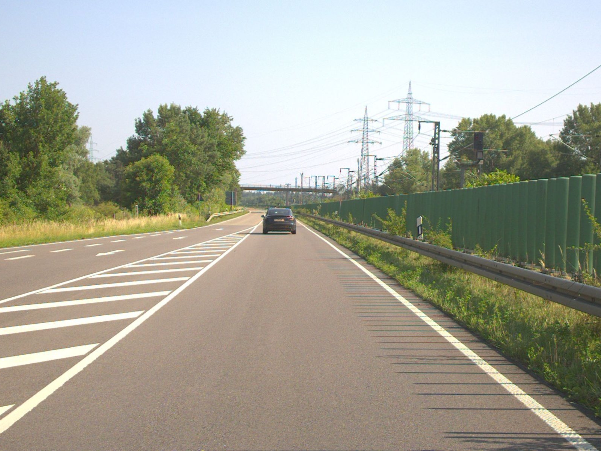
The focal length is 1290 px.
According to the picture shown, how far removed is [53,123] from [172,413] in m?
55.7

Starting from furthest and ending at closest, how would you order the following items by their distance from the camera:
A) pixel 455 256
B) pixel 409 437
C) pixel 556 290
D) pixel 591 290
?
1. pixel 455 256
2. pixel 556 290
3. pixel 591 290
4. pixel 409 437

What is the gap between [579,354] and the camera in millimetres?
12199

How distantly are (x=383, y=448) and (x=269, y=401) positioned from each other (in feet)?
6.72

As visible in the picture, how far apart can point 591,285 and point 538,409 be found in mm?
4190

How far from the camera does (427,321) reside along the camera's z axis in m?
17.2

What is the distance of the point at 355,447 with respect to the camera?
27.3 ft

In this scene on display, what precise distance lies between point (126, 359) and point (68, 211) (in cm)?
5467

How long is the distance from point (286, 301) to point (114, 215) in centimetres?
5603

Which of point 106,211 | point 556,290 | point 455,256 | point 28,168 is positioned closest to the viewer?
point 556,290

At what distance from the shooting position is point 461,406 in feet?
32.7

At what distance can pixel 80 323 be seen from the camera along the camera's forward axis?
16427mm

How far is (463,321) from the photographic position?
676 inches

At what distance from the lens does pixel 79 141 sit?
67.4 m

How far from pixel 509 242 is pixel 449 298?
2007mm

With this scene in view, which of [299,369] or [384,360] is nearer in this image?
[299,369]

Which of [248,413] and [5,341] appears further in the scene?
[5,341]

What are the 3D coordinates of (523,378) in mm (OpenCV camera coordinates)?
(1998, 1357, 11514)

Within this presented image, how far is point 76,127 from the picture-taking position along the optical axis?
6505 cm

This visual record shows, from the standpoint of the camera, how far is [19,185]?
197 feet

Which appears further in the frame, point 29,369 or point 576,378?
point 29,369

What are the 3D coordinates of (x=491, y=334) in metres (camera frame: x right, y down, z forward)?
(2.26, 1.28, 15.24)

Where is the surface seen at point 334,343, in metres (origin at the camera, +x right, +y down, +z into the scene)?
(0.38, 1.30, 14.32)
